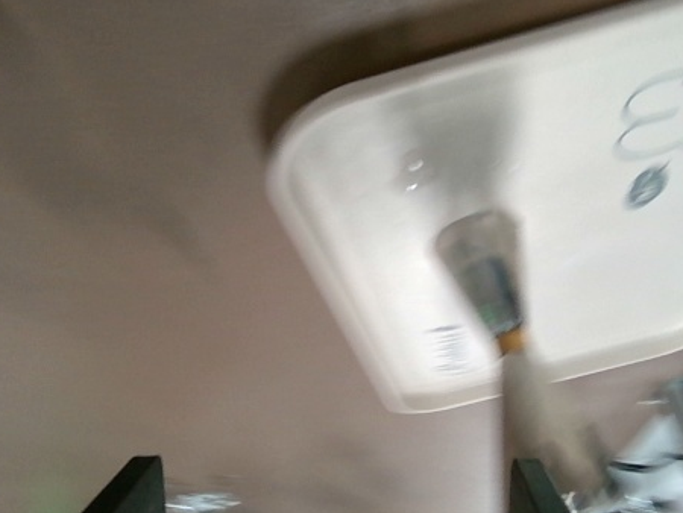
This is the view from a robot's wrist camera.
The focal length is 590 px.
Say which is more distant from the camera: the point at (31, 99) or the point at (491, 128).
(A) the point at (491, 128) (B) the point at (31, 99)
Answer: (A) the point at (491, 128)
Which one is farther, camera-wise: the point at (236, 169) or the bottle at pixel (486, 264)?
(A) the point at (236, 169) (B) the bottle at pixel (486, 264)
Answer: (B) the bottle at pixel (486, 264)
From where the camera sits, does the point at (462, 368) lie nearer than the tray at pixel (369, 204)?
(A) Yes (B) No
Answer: (B) No
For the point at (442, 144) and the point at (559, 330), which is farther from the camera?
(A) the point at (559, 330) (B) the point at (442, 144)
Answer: (A) the point at (559, 330)
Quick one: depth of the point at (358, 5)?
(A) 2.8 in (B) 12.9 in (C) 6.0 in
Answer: (C) 6.0 in
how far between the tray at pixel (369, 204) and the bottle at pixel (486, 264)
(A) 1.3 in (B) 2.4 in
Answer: (B) 2.4 in
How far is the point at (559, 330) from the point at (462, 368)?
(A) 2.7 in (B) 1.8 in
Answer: (A) 2.7 in
